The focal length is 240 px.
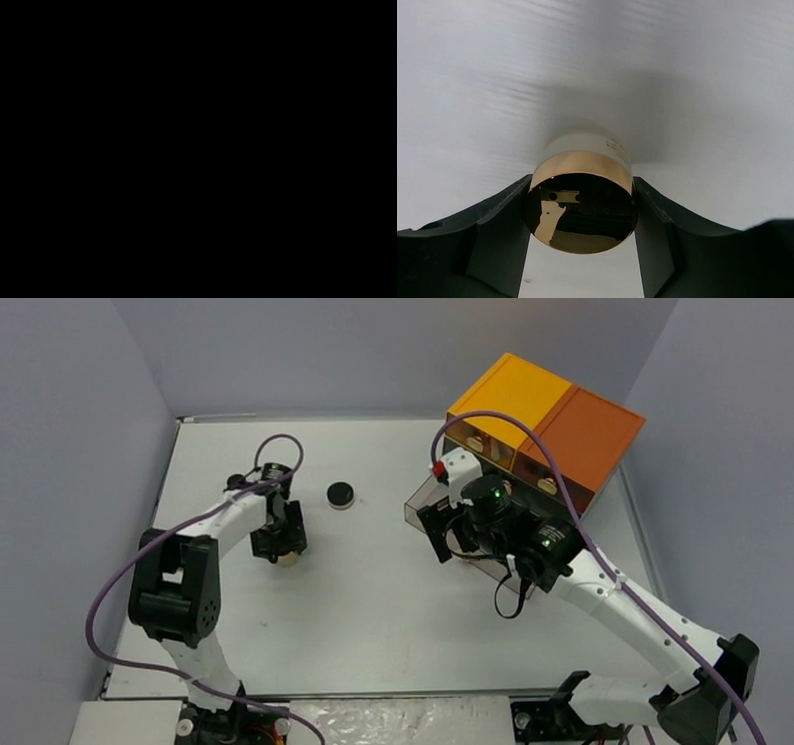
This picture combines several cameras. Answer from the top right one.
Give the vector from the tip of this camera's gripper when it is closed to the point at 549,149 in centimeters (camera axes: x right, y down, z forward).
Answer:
(-2.0, -1.9, -0.6)

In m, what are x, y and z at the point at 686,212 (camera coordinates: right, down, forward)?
(0.034, 0.022, 0.088)

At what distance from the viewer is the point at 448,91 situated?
136mm

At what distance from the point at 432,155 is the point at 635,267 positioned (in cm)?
18.6

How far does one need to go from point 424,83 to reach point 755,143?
20.0cm

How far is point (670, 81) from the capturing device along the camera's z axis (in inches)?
5.18

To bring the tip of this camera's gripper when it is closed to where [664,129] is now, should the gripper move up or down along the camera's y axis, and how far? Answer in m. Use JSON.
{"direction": "up", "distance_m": 0.031}

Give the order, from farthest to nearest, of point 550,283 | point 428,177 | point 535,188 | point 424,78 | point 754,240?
point 550,283 → point 428,177 → point 424,78 → point 535,188 → point 754,240

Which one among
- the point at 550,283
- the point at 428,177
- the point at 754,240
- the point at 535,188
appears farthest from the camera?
the point at 550,283

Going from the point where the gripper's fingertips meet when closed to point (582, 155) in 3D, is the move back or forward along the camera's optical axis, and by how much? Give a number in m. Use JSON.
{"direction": "back", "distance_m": 0.031}

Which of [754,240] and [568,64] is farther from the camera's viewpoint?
[568,64]

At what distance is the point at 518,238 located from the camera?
4.35 inches

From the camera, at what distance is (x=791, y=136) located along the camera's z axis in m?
0.147

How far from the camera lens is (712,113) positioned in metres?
0.141

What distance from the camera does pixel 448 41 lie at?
0.402 ft

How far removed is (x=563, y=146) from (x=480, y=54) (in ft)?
0.212

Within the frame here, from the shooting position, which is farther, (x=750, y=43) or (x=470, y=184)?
(x=470, y=184)

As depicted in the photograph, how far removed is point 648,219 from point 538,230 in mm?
55

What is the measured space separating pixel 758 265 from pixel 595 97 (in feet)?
0.369

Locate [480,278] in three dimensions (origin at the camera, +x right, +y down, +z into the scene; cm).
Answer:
(-3.5, 3.9, 7.5)

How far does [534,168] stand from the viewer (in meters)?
0.163

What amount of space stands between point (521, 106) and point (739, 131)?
131mm

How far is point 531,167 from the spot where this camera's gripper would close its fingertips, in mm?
39

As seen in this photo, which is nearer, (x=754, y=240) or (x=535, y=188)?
(x=754, y=240)

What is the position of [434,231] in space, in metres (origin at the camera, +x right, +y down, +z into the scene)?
(-0.041, 0.020, 0.062)

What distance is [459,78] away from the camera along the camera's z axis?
132mm

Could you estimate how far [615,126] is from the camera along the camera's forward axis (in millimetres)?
146
